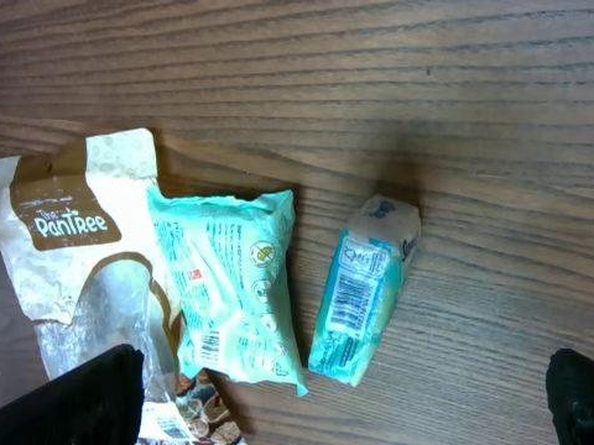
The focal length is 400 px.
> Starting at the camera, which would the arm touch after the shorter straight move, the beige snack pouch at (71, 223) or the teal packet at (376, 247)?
the teal packet
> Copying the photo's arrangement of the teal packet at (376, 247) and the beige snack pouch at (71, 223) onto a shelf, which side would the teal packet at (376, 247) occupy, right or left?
right
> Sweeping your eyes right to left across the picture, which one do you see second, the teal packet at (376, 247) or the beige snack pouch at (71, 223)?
the beige snack pouch
